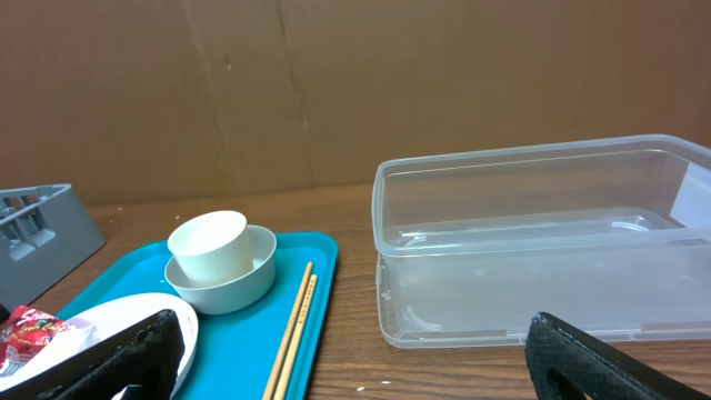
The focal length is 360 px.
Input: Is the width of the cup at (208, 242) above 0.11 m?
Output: No
